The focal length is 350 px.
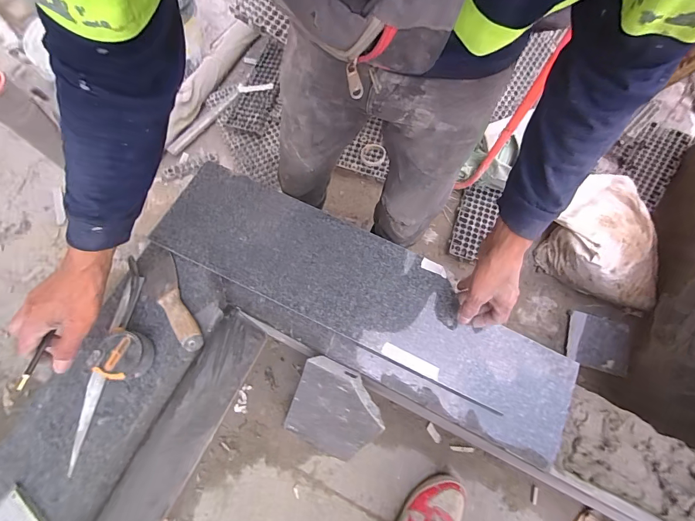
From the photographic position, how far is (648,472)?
1.743ft

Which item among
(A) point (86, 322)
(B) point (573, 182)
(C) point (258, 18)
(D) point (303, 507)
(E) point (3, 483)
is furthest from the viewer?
(C) point (258, 18)

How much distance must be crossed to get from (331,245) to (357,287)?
84mm

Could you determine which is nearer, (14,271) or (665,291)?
(665,291)

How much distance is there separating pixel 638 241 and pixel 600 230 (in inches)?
5.03

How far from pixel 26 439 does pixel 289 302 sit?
423 mm

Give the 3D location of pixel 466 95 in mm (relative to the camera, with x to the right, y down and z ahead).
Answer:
(163, -227, 480)

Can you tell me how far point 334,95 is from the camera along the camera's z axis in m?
0.567

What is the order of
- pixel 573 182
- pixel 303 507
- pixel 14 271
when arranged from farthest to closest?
pixel 14 271, pixel 303 507, pixel 573 182

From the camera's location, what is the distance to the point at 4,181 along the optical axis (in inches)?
53.75

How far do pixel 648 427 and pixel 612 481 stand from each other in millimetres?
112

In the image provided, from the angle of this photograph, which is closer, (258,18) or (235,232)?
(235,232)

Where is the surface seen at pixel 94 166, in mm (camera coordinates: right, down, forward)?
(-254, -94, 350)

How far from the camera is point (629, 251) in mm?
1137

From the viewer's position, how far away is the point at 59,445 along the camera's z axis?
0.503 m

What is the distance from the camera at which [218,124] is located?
1404 millimetres

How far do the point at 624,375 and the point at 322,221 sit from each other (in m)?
1.118

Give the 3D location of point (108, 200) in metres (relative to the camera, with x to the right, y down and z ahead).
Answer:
(-0.260, -0.065, 0.380)

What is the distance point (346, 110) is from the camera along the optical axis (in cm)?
58.3

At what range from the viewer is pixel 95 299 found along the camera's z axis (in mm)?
438

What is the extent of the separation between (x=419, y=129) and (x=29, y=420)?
720mm

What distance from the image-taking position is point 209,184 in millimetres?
623

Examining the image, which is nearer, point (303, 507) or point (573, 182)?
point (573, 182)
